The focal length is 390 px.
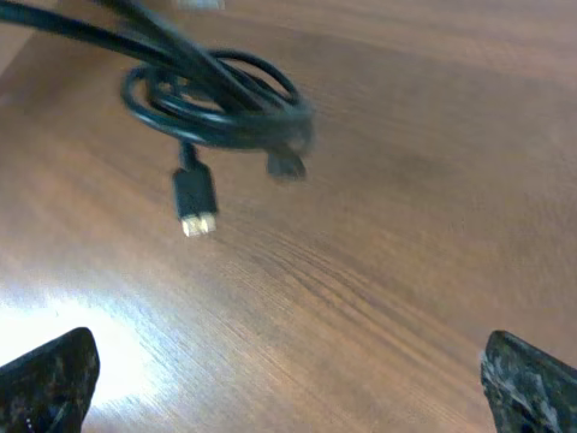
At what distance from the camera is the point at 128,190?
1.638ft

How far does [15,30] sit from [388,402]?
895mm

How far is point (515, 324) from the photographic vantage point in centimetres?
28.8

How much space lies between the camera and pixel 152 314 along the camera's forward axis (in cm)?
41.5

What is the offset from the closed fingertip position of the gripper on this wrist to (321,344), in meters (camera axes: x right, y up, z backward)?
(0.028, -0.076, -0.241)

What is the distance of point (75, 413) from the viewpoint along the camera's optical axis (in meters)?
0.087

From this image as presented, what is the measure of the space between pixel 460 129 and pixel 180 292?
321 millimetres

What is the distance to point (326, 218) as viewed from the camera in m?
0.379

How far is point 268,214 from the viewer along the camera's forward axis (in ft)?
1.330

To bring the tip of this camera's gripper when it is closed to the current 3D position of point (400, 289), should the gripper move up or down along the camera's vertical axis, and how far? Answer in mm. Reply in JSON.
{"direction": "down", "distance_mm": 27}

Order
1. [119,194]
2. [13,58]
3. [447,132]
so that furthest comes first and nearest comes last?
[13,58] > [119,194] > [447,132]

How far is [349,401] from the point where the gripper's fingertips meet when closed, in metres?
0.250

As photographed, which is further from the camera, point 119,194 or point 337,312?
point 119,194

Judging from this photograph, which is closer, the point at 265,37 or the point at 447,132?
the point at 447,132

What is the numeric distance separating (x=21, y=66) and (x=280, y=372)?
2.513ft

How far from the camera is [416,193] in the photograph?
35.3 centimetres

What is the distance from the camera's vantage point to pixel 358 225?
36.3cm

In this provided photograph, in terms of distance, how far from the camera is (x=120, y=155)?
530 millimetres

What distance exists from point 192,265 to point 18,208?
0.344 meters

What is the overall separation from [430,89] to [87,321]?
0.451 metres

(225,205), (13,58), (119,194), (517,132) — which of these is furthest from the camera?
(13,58)

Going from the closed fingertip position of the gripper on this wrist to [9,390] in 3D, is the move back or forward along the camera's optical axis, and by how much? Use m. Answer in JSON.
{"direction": "back", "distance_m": 0.027}

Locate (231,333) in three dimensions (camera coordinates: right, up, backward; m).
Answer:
(-0.054, -0.112, -0.372)

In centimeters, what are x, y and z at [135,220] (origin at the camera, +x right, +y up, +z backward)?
(-18.6, -0.5, -47.5)

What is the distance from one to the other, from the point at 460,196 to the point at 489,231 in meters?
0.038

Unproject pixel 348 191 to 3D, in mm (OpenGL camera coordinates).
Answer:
(58, 24, -380)

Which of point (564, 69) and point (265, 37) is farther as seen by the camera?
point (265, 37)
